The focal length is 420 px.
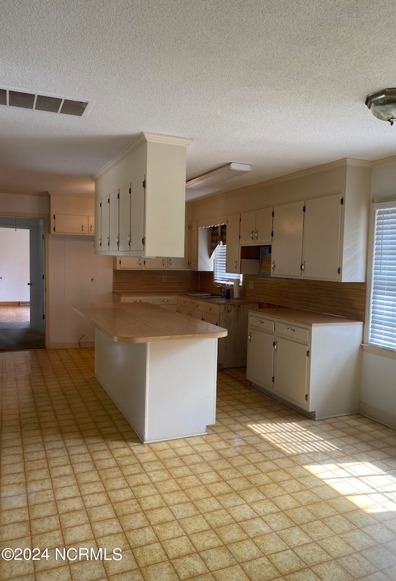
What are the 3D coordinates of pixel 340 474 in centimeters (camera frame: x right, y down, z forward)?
(101, 131, 300)

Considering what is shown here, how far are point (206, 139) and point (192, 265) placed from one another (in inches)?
149

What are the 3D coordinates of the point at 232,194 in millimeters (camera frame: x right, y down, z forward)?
(492, -1355, 5930)

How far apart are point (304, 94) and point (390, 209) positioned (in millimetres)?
1873

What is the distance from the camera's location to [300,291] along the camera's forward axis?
198 inches

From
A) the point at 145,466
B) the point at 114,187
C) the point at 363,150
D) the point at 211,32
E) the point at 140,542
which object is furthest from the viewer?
the point at 114,187

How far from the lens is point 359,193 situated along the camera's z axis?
13.1ft

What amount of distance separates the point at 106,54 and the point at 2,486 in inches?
104

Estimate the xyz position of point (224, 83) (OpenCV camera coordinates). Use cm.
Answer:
(14, -114, 231)

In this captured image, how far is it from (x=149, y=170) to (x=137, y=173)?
0.83ft

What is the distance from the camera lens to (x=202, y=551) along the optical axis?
85.3 inches

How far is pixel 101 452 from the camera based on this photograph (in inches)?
128

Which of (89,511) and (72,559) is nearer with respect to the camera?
(72,559)

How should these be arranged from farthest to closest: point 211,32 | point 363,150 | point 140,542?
1. point 363,150
2. point 140,542
3. point 211,32

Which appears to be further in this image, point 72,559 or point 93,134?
point 93,134

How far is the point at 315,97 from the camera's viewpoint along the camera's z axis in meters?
2.48

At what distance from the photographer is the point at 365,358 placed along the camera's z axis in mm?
4172

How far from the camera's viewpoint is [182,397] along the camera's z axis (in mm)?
3559

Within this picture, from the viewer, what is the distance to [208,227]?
6.80 meters

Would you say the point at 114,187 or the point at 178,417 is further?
the point at 114,187

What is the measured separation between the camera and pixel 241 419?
13.0 feet

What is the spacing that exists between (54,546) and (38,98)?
2.57 m

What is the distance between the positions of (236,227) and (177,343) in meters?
2.73
